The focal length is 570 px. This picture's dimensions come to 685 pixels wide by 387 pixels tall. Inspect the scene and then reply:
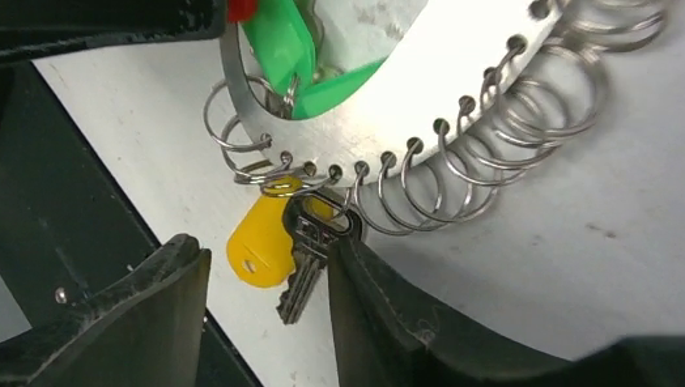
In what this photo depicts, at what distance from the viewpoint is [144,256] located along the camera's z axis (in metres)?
0.23

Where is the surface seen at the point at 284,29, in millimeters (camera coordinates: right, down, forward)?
(-16, -45, 152)

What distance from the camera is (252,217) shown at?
18.1cm

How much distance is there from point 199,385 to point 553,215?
162mm

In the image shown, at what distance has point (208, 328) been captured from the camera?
0.718ft

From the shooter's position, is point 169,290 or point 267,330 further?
point 267,330

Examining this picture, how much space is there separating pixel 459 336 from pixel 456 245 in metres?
0.07

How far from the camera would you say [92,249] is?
0.25 m

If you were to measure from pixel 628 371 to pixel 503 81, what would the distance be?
104 mm

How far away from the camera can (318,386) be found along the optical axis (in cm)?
19.2

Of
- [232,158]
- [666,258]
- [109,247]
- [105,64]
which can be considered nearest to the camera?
[666,258]

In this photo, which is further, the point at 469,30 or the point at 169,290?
the point at 469,30

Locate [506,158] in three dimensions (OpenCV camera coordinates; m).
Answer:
(0.038, -0.008, 0.138)

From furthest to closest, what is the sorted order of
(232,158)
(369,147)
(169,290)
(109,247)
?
1. (109,247)
2. (232,158)
3. (369,147)
4. (169,290)

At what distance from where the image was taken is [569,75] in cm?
12.6

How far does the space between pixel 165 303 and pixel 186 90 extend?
0.11m

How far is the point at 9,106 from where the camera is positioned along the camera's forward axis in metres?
0.26

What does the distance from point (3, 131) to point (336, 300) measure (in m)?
0.22

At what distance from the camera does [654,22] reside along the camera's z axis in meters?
0.12

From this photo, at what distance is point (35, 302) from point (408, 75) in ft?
0.84

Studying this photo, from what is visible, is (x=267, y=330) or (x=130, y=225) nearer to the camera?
(x=267, y=330)

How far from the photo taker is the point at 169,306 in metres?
0.10

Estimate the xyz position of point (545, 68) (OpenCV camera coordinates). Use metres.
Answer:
(0.044, -0.027, 0.128)
